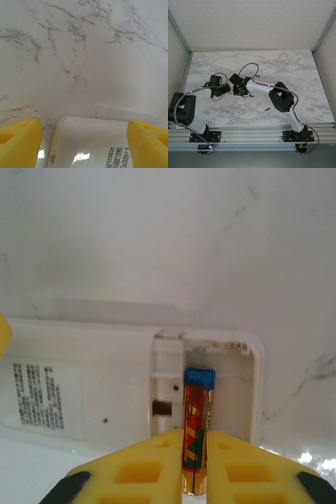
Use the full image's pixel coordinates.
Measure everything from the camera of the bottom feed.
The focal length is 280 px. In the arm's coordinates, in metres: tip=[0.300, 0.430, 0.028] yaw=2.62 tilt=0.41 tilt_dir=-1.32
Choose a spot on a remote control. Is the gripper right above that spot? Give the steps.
Remote control: pixel (88, 371)
Where the gripper would land: (194, 444)
Offset right in the picture ≈ -0.038 m
Offset up in the picture ≈ 0.023 m
Picture right, in the arm's axes = (cos(yaw), sin(yaw)) = (cos(2.62), sin(2.62)) = (-0.867, 0.498)
Picture up, in the arm's axes = (-sin(yaw), cos(yaw)) = (-0.498, -0.867)
Move = offset right × picture right + offset up × picture up = -0.038 × (-0.867, 0.498) + 0.023 × (-0.498, -0.867) = (0.021, -0.039) m
Goal = tip + move = (0.300, 0.430) + (0.021, -0.039) = (0.321, 0.391) m
Length of the move = √(0.021² + (-0.039)²) = 0.044 m
Lined up (within 0.02 m)? 0.044 ≥ 0.02, so no
